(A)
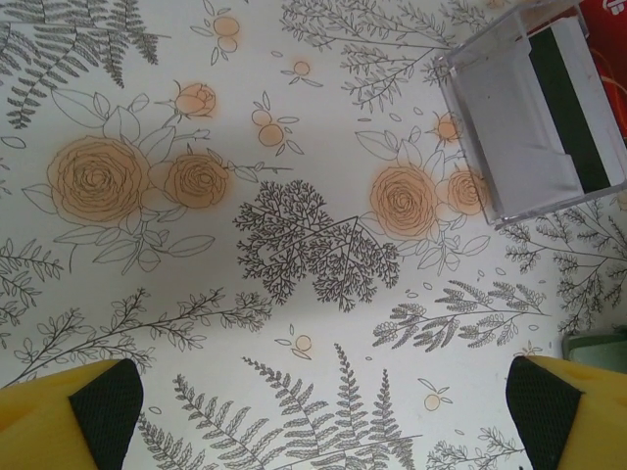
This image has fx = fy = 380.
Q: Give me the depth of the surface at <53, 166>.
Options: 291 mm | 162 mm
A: 162 mm
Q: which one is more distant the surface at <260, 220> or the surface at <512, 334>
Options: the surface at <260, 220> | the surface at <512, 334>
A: the surface at <512, 334>
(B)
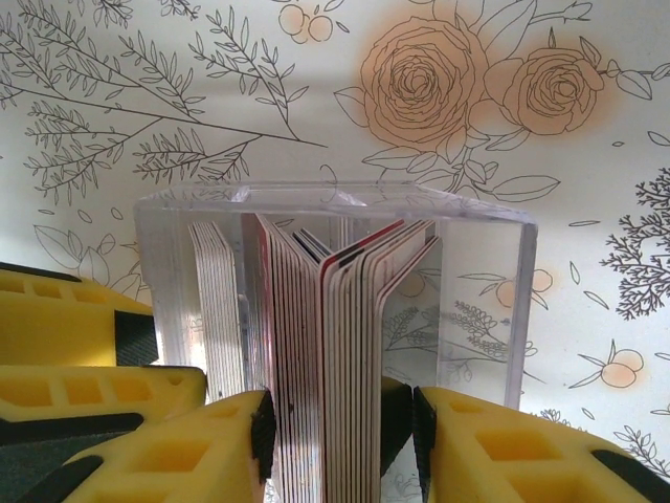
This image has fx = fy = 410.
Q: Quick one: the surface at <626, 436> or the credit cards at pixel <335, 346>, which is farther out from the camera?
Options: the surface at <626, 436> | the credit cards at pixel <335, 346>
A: the surface at <626, 436>
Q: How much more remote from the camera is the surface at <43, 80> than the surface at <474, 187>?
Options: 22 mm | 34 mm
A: 22 mm
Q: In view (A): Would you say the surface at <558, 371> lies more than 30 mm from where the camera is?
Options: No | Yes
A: Yes
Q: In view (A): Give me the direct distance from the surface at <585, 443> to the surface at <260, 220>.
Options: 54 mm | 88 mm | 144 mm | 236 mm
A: 144 mm
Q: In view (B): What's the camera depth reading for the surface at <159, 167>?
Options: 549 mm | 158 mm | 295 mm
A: 158 mm
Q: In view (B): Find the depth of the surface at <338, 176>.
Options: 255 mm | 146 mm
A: 146 mm
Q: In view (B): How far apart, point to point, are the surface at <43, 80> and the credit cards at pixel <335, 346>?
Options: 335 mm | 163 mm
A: 163 mm
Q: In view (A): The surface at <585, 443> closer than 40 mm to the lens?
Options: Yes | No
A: No
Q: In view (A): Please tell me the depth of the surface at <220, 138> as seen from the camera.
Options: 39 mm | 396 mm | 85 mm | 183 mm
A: 183 mm
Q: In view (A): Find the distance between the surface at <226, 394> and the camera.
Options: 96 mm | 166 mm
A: 166 mm
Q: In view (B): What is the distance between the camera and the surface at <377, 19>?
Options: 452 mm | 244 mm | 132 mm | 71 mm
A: 132 mm
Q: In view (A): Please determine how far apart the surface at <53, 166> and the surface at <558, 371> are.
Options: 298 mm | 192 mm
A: 192 mm
